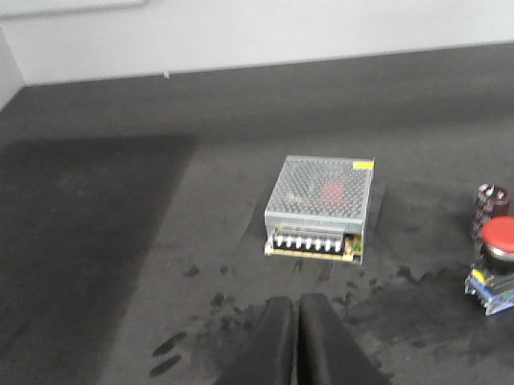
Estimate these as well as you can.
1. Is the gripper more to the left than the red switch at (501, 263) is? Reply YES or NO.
YES
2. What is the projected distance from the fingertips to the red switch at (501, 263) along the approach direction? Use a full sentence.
For the fingertips to be even with the red switch at (501, 263), the arm must advance 22.1 cm.
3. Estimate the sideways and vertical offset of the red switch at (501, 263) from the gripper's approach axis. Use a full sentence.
The alignment correction needed for the red switch at (501, 263) in gripper coordinates is 16.0 cm to the right and 10.2 cm down.
